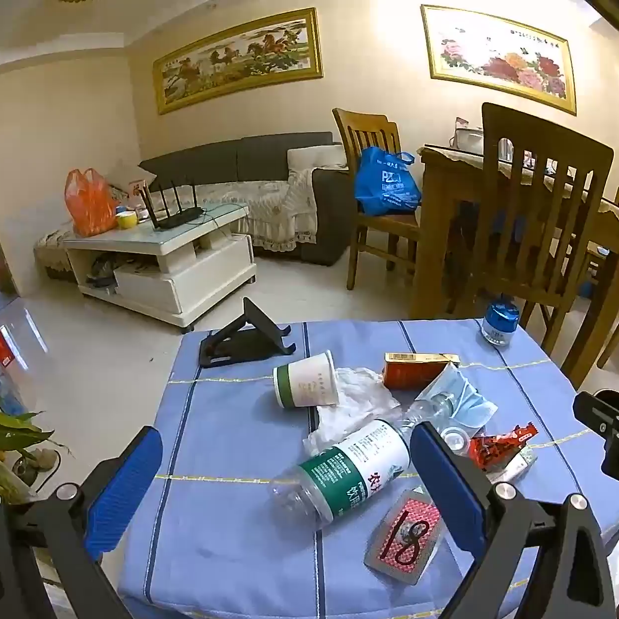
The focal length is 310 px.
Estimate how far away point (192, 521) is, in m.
0.263
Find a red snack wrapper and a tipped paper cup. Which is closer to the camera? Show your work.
Red snack wrapper: at (501, 444), depth ≈ 22.9 cm
Tipped paper cup: at (308, 379), depth ≈ 34.1 cm
Comparison: 22.9 < 34.1
Closer: red snack wrapper
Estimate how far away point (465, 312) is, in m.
0.884
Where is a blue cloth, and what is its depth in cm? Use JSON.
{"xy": [232, 447], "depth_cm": 33.6}
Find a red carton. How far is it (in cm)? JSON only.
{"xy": [416, 370], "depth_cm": 34.5}
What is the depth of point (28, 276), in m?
2.066
